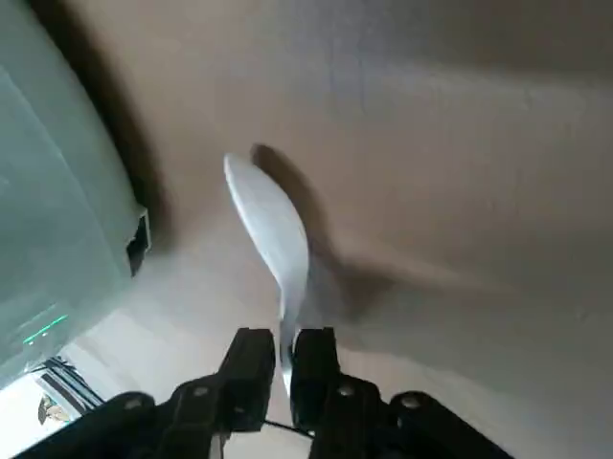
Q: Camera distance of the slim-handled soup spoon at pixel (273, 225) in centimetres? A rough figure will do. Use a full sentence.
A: The estimated depth of the slim-handled soup spoon at pixel (273, 225) from the camera is 14 cm.
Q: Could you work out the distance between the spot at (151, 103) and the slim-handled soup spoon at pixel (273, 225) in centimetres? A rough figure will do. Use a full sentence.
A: distance from the spot at (151, 103) to the slim-handled soup spoon at pixel (273, 225) is roughly 7 cm
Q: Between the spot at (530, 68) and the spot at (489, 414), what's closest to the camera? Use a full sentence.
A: The spot at (530, 68) and the spot at (489, 414) differ in depth, and the closer of them is the spot at (530, 68).
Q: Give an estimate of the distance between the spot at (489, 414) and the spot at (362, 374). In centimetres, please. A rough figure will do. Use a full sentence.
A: The Euclidean distance from the spot at (489, 414) to the spot at (362, 374) measures 6 cm.
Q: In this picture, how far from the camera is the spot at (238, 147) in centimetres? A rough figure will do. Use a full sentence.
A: The camera is separated from the spot at (238, 147) by 14 cm.
